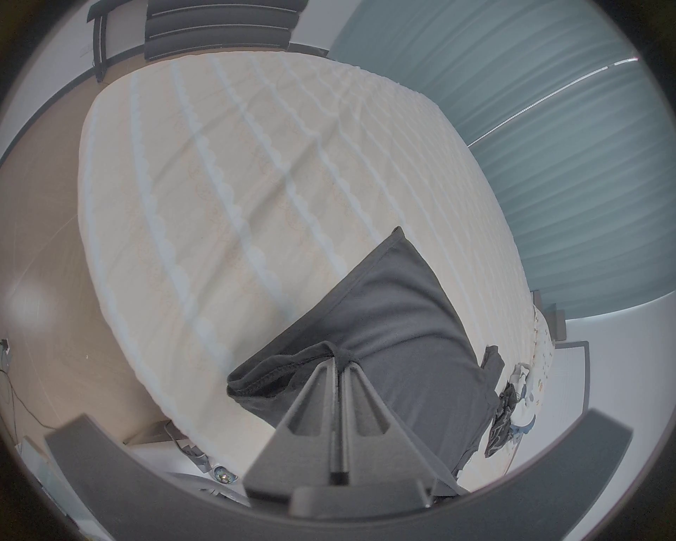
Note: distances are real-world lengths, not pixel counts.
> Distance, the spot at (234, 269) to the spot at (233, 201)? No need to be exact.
Approximately 73 millimeters
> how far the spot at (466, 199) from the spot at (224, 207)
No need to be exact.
Approximately 650 millimeters
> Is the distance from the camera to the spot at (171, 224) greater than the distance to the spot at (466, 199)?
No
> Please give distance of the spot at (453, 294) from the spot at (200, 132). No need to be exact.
Approximately 486 millimeters
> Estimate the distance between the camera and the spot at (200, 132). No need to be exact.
Approximately 159 millimeters
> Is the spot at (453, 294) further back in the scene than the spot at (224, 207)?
Yes
